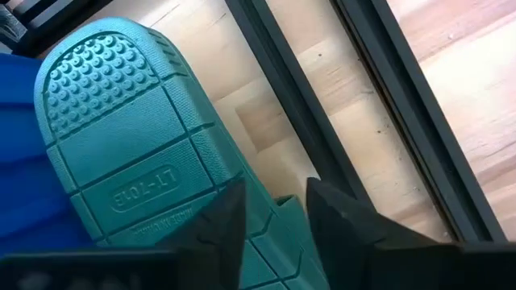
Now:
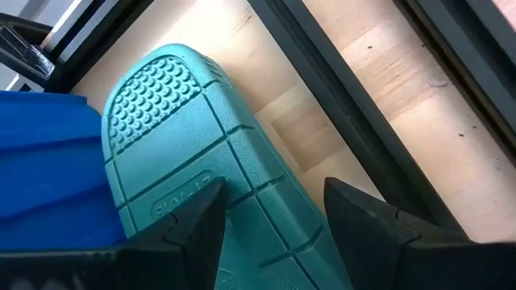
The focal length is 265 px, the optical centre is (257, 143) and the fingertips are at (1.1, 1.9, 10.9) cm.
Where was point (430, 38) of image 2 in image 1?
[363, 55]
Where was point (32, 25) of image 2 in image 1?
out of view
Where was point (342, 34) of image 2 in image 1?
[299, 41]
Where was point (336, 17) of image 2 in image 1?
[295, 26]
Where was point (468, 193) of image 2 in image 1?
[380, 177]
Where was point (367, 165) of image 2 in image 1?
[309, 150]
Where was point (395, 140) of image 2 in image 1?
[331, 131]
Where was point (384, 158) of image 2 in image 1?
[322, 145]
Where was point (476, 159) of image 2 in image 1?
[387, 151]
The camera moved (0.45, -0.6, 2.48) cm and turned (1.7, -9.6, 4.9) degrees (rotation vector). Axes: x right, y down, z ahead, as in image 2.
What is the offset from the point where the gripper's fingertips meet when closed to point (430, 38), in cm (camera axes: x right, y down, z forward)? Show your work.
In image 1: (363, 55)
Lens distortion: small
Corrected for the turn = (363, 55) rotated by (-1.7, 9.6, -4.9) degrees = (409, 45)
Shift in x = 409 - 430 = -21 px
Pixels from centre = 409 - 257 = 152 px
Depth = (focal length * move right - pixels from centre * move ahead) / shift = (265 * 0.45 - 152 * 2.48) / (-21) = (119.25 - 376.96) / (-21) = -257.71 / (-21) = 12.3 cm
Right of the camera = (x - centre x) * depth / focal length = (430 - 257) * 12.3 / 265 = 8.0 cm
Down from the camera = (y - centre y) * depth / focal length = (38 - 143) * 12.3 / 265 = -4.9 cm
Offset = (right, down, depth) - fingertips = (8.0, -4.9, 12.3) - (1.1, 1.9, 10.9) = (6.9, -6.8, 1.4) cm
Would closing now pinch that exact spot? no
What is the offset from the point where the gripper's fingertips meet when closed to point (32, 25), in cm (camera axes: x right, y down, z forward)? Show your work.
In image 1: out of view, so can't triangulate
Depth: about 17.9 cm
Right of the camera: about -15.4 cm
Down from the camera: about -8.1 cm
Offset = (right, down, depth) - fingertips = (-15.4, -8.1, 17.9) - (1.1, 1.9, 10.9) = (-16.5, -10.0, 7.0) cm
Would closing now pinch that exact spot? no
